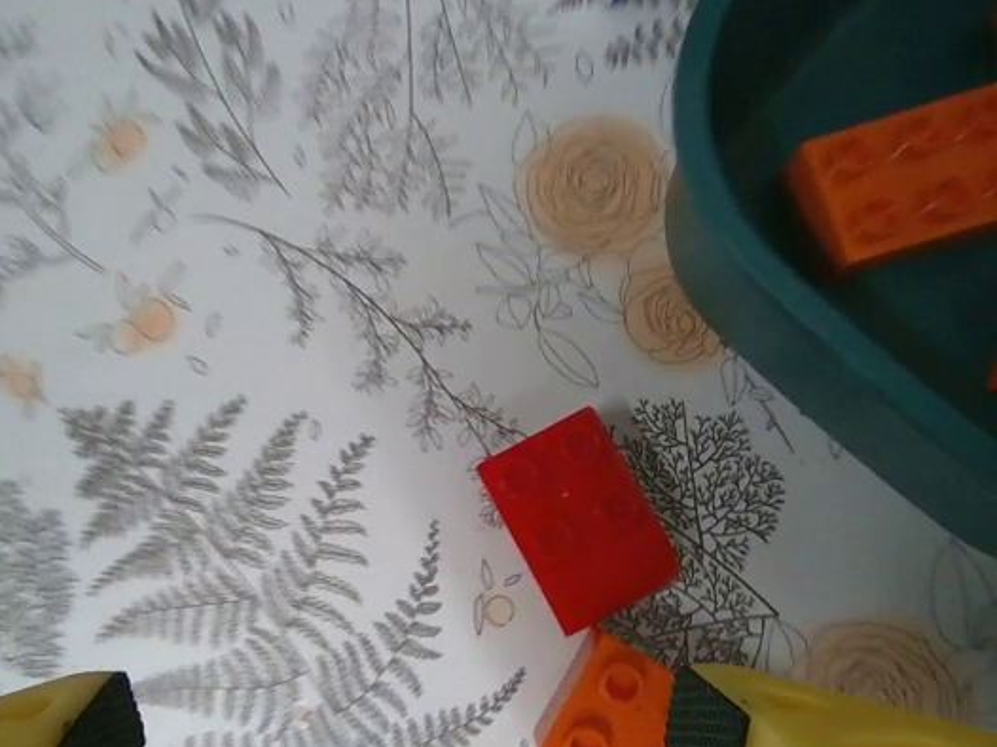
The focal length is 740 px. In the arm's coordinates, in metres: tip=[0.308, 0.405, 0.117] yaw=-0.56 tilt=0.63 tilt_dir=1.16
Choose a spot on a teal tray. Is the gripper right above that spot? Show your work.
Teal tray: pixel (800, 54)
Where the gripper would land: (443, 629)
Offset right in the image ≈ 0.099 m
Offset up in the image ≈ 0.146 m
Image right, in the arm's axes = (cos(yaw), sin(yaw)) = (cos(-0.56), sin(-0.56)) = (0.847, -0.531)
Image up, in the arm's axes = (-sin(yaw), cos(yaw)) = (0.531, 0.847)
Move = offset right * image right + offset up * image up = 0.099 * (0.847, -0.531) + 0.146 * (0.531, 0.847) = (0.161, 0.071) m
Target = tip + move = (0.308, 0.405) + (0.161, 0.071) = (0.469, 0.476) m
Distance to move = sqrt(0.161^2 + 0.071^2) = 0.176 m
Lined up (within 0.02 m)? 0.176 >= 0.02, so no
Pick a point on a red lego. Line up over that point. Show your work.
Red lego: pixel (582, 522)
Where the gripper would land: (443, 629)
Offset right in the image ≈ 0.034 m
Offset up in the image ≈ 0.026 m
Image right, in the arm's axes = (cos(yaw), sin(yaw)) = (cos(-0.56), sin(-0.56)) = (0.847, -0.531)
Image up, in the arm's axes = (-sin(yaw), cos(yaw)) = (0.531, 0.847)
Move = offset right * image right + offset up * image up = 0.034 * (0.847, -0.531) + 0.026 * (0.531, 0.847) = (0.043, 0.004) m
Target = tip + move = (0.308, 0.405) + (0.043, 0.004) = (0.351, 0.409) m
Distance to move = sqrt(0.043^2 + 0.004^2) = 0.043 m
Lined up before moving (within 0.02 m)? 0.043 >= 0.02, so no
